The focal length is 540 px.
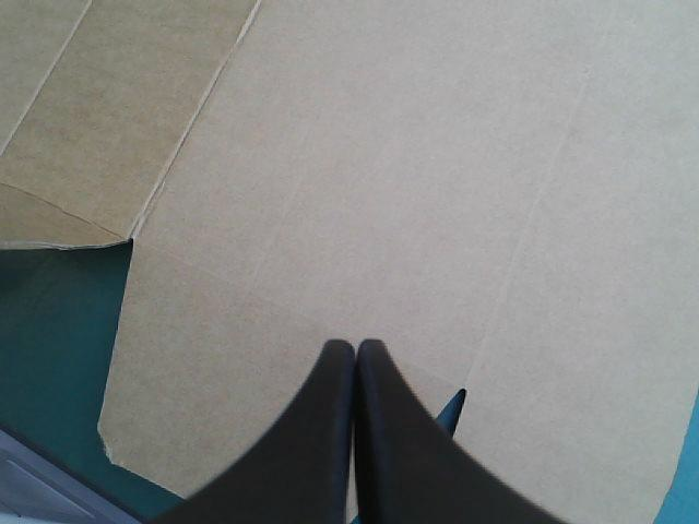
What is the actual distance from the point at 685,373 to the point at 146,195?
0.946ft

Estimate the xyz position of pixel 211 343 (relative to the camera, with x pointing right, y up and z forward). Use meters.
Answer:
(-0.070, -0.055, 0.277)

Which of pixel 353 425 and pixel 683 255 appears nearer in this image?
pixel 353 425

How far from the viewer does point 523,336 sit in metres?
0.27

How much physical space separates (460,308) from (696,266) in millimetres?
119

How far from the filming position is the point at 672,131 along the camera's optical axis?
28.8cm

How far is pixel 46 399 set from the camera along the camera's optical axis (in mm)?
277

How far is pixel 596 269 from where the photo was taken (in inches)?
10.85

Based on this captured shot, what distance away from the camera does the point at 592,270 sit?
275 mm

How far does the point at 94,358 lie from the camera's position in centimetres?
28.0

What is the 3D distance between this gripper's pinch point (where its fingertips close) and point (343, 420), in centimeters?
3.6

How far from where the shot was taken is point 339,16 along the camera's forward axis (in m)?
0.31

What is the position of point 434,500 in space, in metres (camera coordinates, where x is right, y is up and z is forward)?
(0.010, -0.031, 0.064)

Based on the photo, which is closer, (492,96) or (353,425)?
(353,425)

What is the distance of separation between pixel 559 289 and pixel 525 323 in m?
0.03

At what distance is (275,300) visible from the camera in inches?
11.02

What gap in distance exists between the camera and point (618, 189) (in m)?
0.28

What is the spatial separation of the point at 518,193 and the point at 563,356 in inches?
3.36

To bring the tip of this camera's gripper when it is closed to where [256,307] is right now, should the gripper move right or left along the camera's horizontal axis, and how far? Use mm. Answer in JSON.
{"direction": "left", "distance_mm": 49}

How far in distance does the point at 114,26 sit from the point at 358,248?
196 millimetres

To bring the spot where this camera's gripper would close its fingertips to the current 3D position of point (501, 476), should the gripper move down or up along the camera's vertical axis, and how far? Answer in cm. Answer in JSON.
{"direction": "down", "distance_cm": 8.1}

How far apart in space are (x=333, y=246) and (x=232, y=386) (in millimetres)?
88

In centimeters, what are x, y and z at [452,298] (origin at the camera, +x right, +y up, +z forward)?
(5.4, -3.2, 27.6)

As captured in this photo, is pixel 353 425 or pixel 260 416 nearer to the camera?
pixel 353 425

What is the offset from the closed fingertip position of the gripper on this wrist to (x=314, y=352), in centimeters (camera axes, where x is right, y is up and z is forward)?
(-1.9, -2.6, 15.1)
